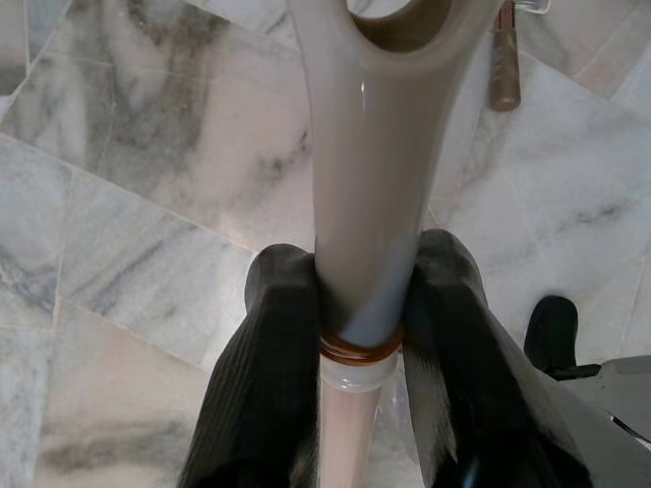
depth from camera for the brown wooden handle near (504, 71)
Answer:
606 mm.
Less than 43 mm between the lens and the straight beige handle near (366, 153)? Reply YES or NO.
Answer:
NO.
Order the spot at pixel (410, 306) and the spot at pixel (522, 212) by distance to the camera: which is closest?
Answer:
The spot at pixel (410, 306).
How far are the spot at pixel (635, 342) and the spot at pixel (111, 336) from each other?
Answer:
815 mm.
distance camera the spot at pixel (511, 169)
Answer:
631 mm.
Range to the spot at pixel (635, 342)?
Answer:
638 mm.
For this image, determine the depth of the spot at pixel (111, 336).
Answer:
643 mm.
